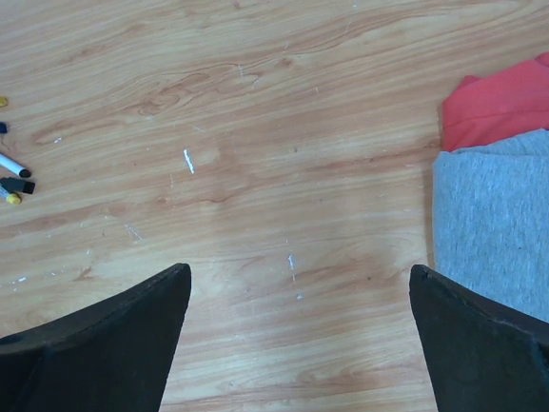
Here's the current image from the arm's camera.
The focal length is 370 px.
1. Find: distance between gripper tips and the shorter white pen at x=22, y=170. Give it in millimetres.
About 383 mm
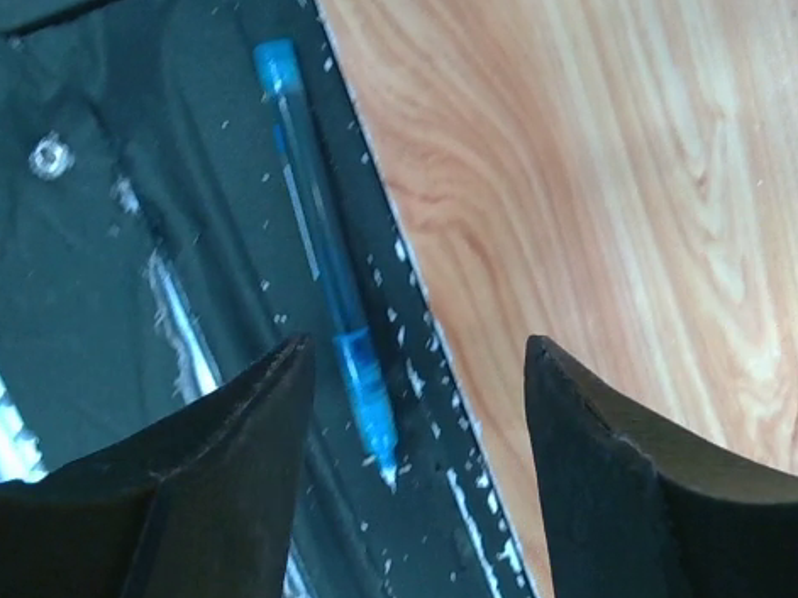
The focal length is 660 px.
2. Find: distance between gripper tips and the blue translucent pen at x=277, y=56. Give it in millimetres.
About 79 mm
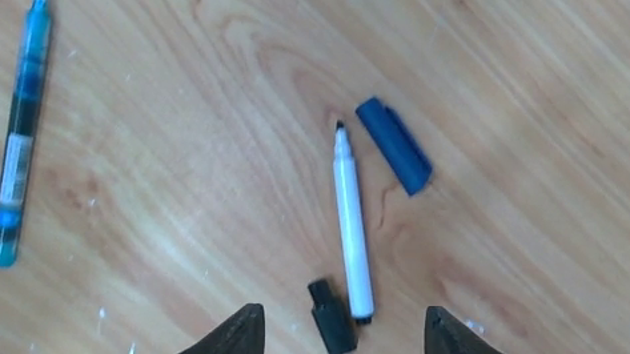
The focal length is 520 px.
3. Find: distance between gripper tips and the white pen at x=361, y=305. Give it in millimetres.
About 72 mm
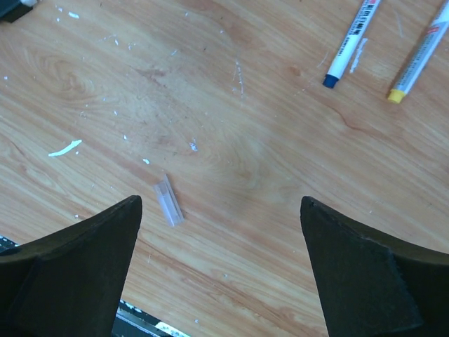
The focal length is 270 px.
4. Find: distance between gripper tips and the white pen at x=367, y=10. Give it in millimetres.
About 173 mm
